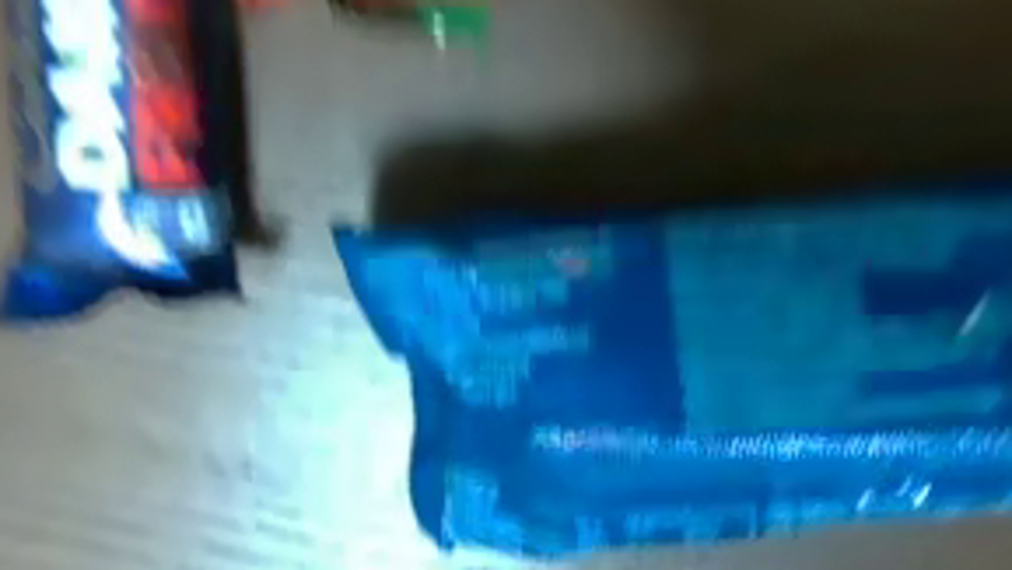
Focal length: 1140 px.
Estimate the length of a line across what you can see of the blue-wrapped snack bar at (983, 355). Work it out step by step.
Physical size ≈ 4.1 cm
Edge pixels: (970, 187), (996, 508)
Size in the image = √((996 - 970)² + (508 - 187)²) = 322 px
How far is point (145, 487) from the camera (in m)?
0.20
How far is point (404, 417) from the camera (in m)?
0.19
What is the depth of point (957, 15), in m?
0.16
